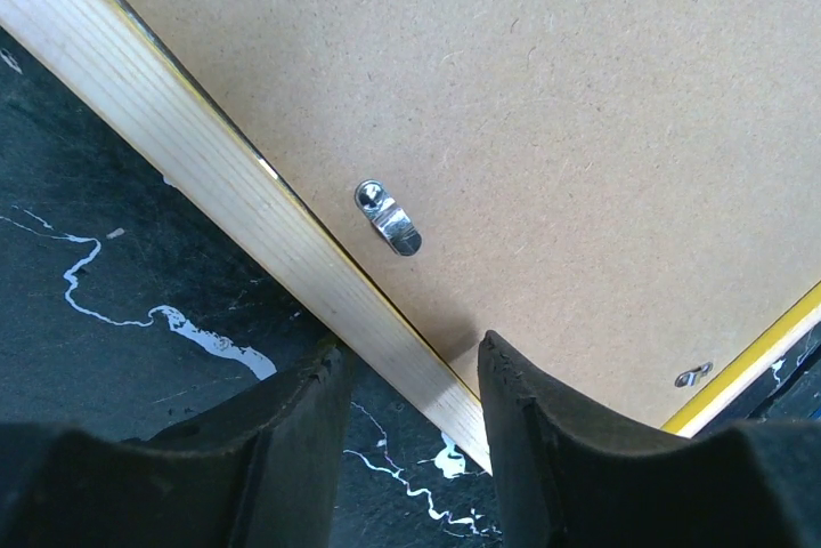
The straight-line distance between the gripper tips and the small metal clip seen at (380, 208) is 4.3 centimeters.
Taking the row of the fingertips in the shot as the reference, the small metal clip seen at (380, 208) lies above it.
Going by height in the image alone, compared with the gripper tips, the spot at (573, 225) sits higher.
